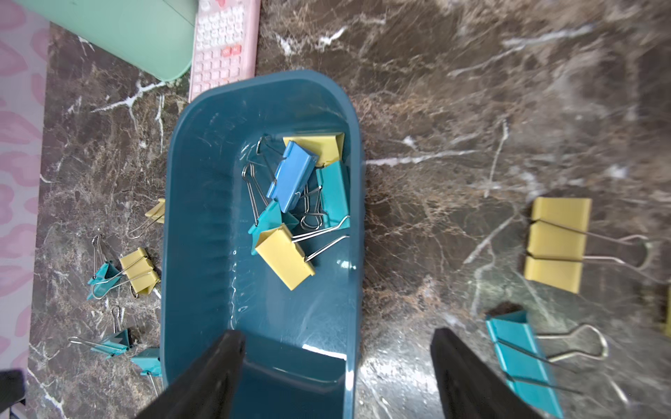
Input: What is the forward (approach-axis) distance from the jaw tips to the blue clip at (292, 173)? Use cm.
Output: 13.1 centimeters or so.
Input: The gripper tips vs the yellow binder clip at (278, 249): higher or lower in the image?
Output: The gripper tips are lower in the image.
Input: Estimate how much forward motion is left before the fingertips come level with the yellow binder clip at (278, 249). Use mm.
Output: That'd be 99 millimeters.
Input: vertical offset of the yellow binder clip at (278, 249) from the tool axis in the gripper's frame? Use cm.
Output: It's 2.7 centimeters down in the gripper's frame.
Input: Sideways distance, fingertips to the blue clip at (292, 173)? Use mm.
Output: 36 millimeters to the left or so.
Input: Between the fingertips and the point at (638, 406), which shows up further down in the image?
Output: In the image, the point at (638, 406) appears further down.
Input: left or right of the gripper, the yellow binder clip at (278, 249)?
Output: It's left for the yellow binder clip at (278, 249).
